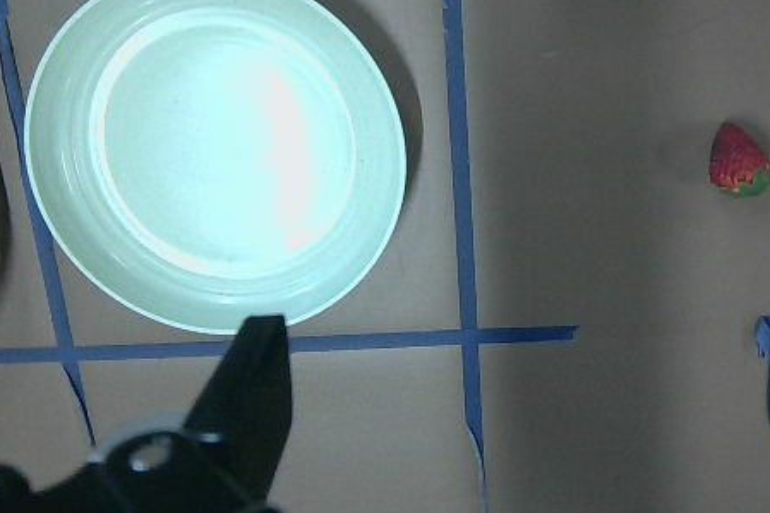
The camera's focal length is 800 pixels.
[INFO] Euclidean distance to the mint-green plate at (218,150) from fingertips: 0.314 m
